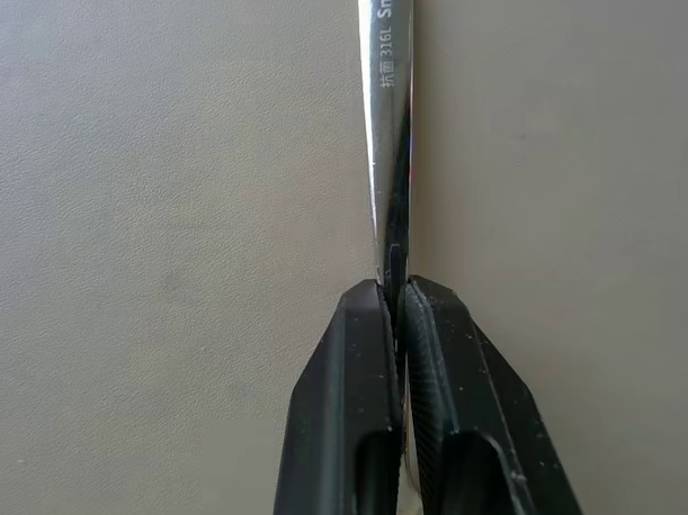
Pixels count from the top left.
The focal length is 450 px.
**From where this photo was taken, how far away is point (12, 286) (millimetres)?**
about 108 mm

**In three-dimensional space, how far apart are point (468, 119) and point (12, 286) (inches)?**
about 4.7 in

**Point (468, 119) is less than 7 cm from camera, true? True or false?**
false

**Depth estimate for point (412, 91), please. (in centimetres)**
about 10.2 cm

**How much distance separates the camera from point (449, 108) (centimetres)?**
about 10.5 cm

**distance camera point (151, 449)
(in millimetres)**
about 105 mm

